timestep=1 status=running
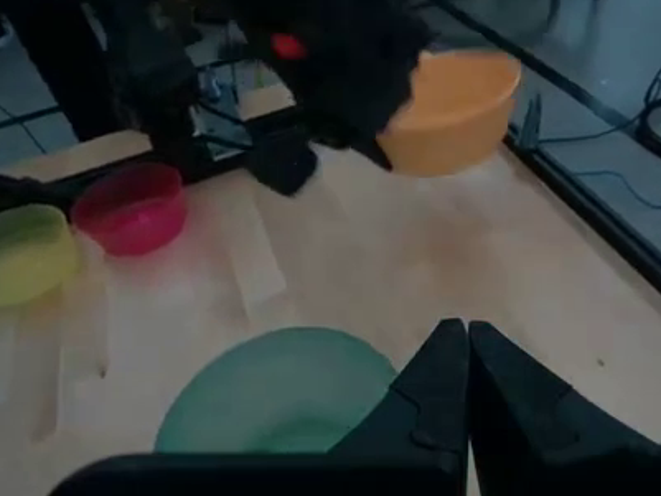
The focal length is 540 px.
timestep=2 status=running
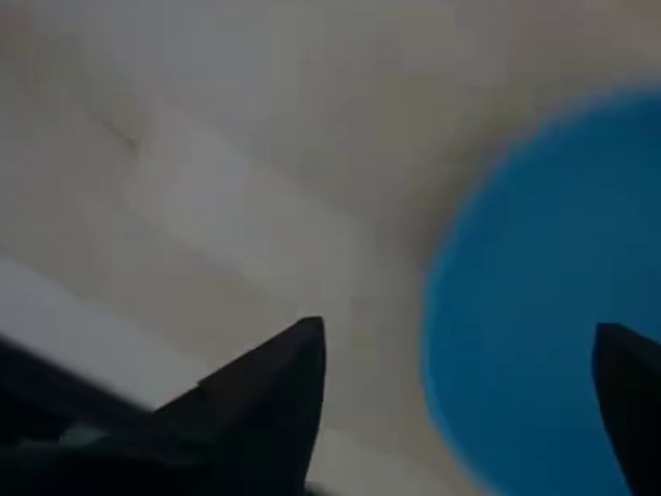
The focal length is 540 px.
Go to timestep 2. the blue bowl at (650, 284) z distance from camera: 21.0 centimeters
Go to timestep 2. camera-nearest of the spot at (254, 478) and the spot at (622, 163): the spot at (254, 478)
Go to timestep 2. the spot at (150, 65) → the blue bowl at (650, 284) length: 21.6 centimeters
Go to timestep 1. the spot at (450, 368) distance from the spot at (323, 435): 34.5 centimeters
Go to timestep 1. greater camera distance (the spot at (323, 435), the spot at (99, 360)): the spot at (99, 360)
